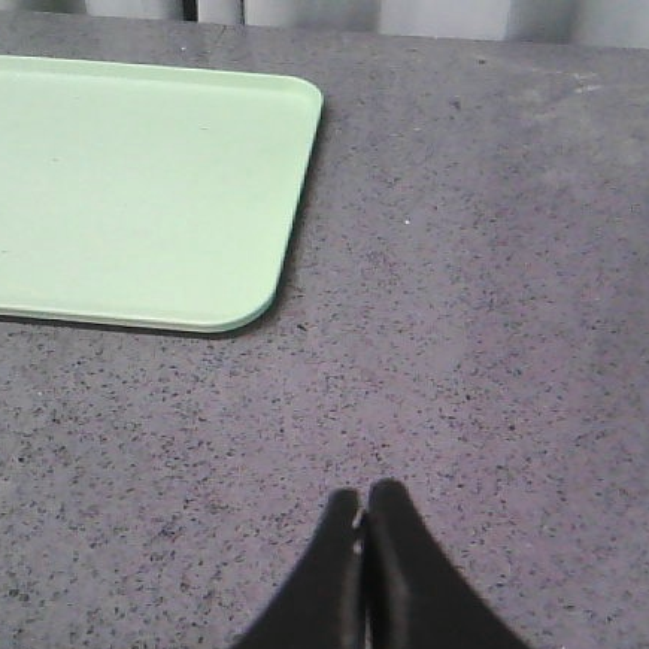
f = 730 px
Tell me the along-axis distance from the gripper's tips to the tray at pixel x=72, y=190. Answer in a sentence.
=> In the pointing direction, the distance still to close between the jaws and the tray is 38.2 cm.
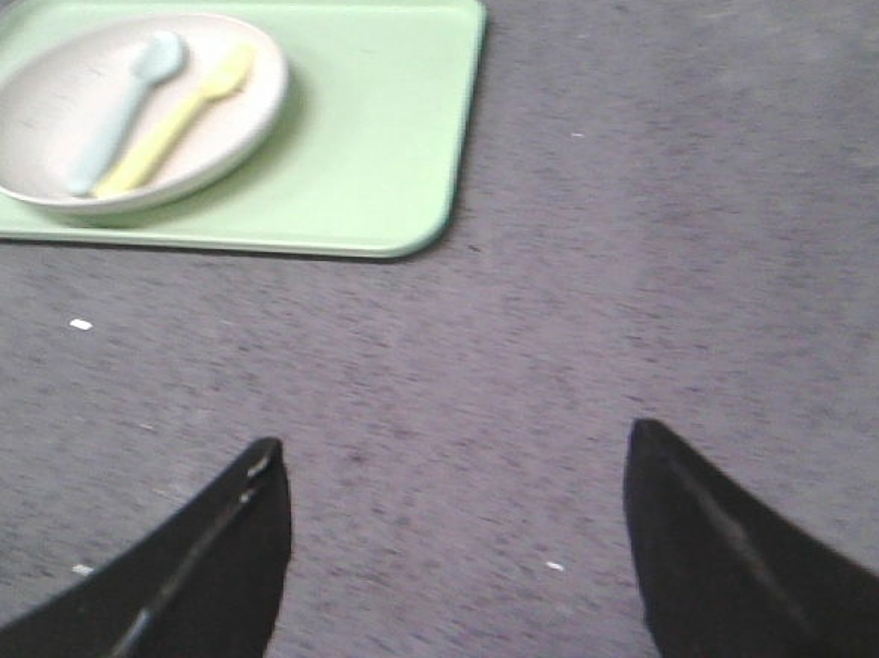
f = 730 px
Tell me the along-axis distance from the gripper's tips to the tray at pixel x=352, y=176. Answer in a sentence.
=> In the pointing direction, the distance still to close between the jaws and the tray is 33.8 cm.
